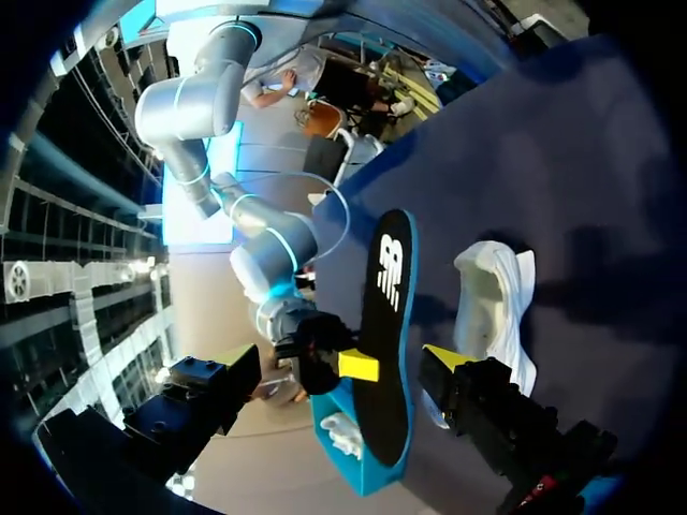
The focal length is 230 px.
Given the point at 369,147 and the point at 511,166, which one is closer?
the point at 511,166

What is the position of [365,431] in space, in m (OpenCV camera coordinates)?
(0.027, 0.188, 0.201)

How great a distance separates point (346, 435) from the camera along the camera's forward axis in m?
0.54

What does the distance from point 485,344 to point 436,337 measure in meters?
0.13

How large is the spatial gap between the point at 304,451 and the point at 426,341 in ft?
7.14

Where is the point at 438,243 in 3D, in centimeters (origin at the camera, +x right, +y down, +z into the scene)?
(18.2, -3.7, 40.0)

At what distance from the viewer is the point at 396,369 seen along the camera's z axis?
161 millimetres

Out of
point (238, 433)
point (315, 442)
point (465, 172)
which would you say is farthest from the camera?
point (315, 442)

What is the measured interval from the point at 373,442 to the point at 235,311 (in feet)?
7.25

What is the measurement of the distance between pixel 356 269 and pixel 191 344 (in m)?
2.25

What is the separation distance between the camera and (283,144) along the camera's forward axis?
193.9cm

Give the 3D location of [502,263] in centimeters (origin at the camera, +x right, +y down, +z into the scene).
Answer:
(18.3, 0.1, 21.1)

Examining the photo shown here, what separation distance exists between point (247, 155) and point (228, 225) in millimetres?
697

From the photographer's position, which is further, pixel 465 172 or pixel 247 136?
pixel 247 136

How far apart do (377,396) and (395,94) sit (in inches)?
82.95

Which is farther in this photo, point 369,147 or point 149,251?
point 149,251

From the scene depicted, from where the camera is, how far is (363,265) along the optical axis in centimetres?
65.7

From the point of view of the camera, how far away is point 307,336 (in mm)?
257

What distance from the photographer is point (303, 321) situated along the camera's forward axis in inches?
10.70

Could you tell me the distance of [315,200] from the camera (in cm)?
183.7

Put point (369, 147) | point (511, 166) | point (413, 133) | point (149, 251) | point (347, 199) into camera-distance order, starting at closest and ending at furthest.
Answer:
point (511, 166) → point (413, 133) → point (347, 199) → point (369, 147) → point (149, 251)

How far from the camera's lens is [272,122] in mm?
1883

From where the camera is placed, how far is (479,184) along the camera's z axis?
30.7 centimetres
